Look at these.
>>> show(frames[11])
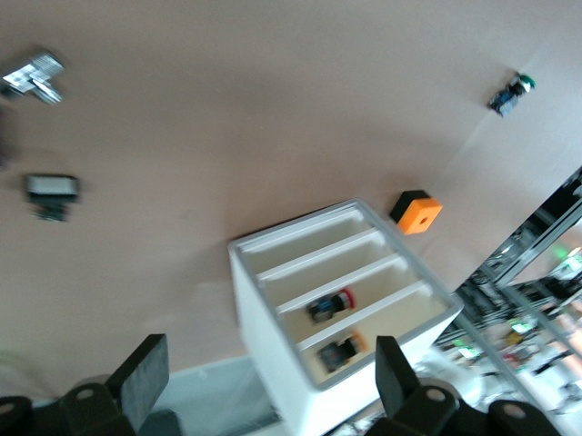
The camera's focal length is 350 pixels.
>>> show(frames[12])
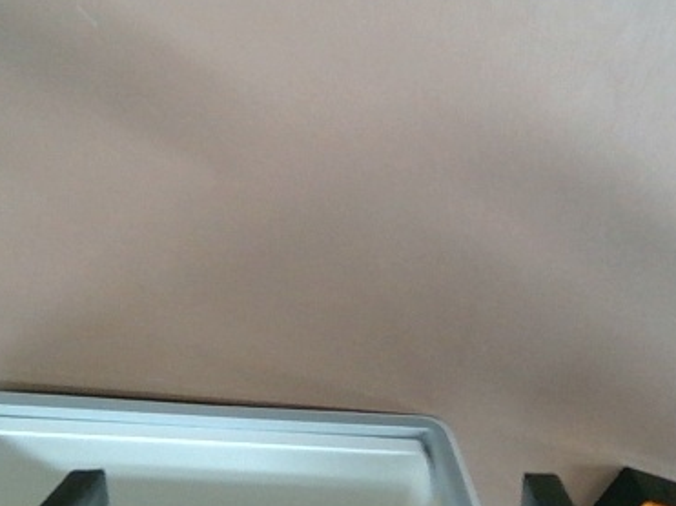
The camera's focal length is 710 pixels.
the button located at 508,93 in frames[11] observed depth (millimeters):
700
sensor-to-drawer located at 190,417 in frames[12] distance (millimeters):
408
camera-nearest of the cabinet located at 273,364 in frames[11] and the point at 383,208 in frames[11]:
cabinet located at 273,364 in frames[11]
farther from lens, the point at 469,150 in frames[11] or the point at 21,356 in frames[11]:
point at 469,150 in frames[11]
